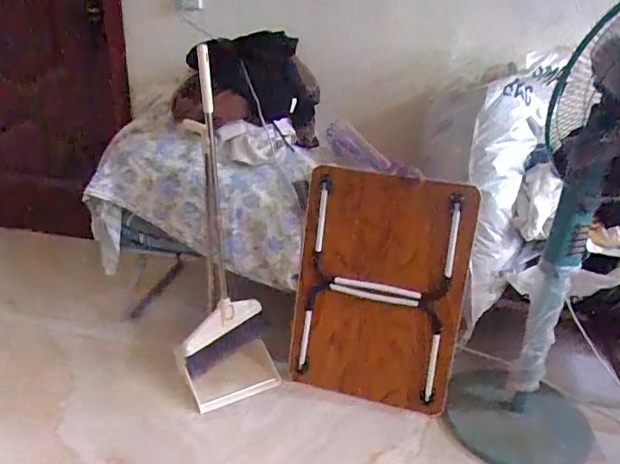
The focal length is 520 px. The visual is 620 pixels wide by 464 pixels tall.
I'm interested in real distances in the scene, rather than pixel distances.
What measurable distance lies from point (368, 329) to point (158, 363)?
25.21 inches

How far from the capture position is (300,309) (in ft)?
5.08

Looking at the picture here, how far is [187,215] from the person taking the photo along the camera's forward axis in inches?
57.74

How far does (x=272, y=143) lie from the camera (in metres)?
1.60

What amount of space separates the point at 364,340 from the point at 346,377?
0.395ft

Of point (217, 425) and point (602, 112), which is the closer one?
point (602, 112)

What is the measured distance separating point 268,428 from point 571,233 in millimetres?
924

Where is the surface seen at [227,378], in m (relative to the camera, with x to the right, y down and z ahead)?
(-0.244, 0.432, 1.527)

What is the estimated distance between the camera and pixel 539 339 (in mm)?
1380

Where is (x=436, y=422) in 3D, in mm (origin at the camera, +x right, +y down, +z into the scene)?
(351, 526, 1434)

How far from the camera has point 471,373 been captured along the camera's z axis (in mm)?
1478

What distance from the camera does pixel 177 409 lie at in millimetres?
1444

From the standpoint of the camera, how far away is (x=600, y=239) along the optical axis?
141.5cm

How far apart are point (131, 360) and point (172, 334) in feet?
0.51

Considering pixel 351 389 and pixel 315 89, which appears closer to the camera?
pixel 351 389

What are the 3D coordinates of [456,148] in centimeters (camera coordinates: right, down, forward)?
(47.8, -27.2, 168.7)

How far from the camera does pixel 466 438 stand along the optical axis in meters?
1.41

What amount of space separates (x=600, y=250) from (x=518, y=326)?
0.986 feet

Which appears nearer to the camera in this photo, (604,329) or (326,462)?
(326,462)

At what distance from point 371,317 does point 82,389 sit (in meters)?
0.85

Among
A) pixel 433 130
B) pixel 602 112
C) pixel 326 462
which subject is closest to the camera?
pixel 602 112

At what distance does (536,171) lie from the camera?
168.4cm

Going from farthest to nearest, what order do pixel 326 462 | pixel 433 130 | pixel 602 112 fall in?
1. pixel 433 130
2. pixel 326 462
3. pixel 602 112
